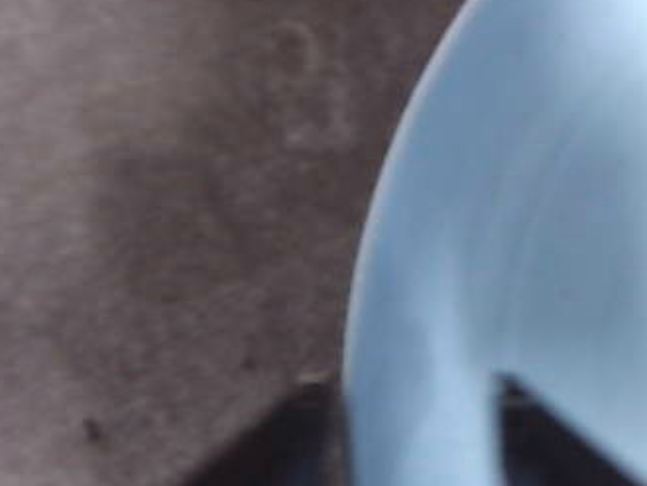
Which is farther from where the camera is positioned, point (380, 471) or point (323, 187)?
point (323, 187)

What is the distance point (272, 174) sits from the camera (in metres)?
0.166

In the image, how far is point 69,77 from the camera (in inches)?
6.73

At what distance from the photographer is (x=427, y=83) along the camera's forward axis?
5.33 inches

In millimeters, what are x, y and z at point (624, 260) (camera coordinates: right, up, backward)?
(53, -3, -153)

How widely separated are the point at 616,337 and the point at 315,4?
8.1cm

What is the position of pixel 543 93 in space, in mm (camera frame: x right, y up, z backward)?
(37, 25, -148)

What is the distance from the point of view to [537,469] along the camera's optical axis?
0.120 meters

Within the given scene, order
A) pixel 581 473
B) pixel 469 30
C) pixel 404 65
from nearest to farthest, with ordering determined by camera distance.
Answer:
1. pixel 581 473
2. pixel 469 30
3. pixel 404 65

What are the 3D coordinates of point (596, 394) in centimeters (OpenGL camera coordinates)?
(4.8, -2.7, -15.3)

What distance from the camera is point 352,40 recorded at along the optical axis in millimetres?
164

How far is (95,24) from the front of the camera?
171 millimetres

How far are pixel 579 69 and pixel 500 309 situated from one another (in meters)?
0.043

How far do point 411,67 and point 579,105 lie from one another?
1.24 inches

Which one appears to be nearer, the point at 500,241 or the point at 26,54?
the point at 500,241

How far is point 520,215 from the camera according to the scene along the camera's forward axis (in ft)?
0.499

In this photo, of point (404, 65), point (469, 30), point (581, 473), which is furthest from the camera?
point (404, 65)

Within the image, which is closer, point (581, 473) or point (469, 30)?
point (581, 473)

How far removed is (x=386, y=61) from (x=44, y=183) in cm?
6.7

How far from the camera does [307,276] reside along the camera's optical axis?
0.164m

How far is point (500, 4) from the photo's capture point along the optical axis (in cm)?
13.6

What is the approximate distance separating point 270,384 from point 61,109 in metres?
0.064
